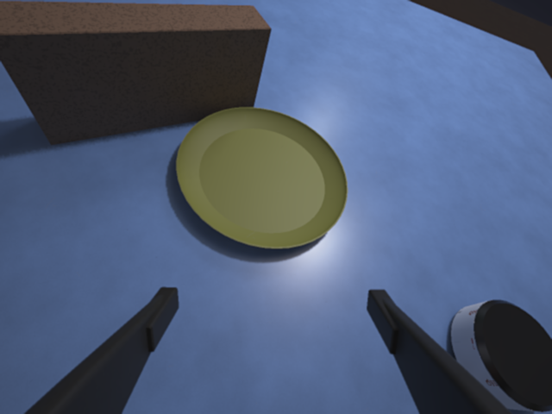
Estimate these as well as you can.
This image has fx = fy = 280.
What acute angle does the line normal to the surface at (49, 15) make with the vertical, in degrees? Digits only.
0
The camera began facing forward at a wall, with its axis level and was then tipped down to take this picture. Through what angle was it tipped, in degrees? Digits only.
56
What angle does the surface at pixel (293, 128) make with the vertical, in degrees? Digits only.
58
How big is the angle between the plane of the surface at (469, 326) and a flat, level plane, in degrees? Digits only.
90
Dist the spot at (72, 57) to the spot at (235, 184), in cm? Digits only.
16.2
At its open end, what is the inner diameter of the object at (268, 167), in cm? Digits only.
17.8
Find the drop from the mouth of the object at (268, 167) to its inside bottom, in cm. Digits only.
1.3
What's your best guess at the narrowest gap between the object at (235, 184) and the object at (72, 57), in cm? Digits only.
0.4
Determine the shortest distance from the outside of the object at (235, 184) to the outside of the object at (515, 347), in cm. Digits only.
14.3
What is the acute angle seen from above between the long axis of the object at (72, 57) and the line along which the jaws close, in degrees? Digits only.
29
